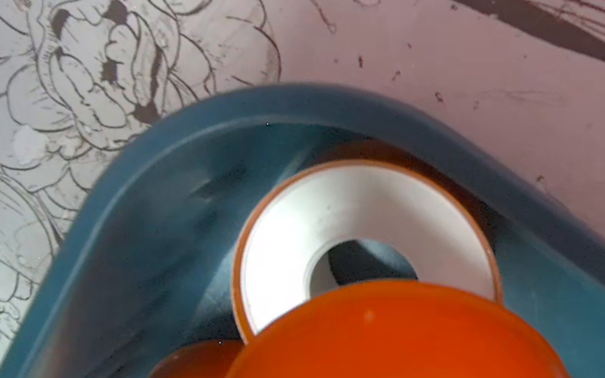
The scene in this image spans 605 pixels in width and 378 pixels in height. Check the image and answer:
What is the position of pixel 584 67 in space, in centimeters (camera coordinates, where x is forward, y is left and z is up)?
(12.6, -7.7, 3.1)

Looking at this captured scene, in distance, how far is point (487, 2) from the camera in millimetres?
129

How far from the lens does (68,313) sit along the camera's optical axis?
0.11m

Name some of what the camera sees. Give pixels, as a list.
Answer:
- orange sealing tape spool [387,370]

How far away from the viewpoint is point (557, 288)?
0.468ft

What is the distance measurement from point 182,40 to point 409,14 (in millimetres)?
68

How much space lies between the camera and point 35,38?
17.4 cm

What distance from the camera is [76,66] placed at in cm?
17.2

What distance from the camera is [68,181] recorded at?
0.19m

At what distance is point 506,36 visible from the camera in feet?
0.43

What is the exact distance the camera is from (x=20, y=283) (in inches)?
8.02

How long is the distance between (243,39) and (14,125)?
0.08m

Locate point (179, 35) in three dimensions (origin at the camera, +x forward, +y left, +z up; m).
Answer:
(0.159, 0.035, 0.043)
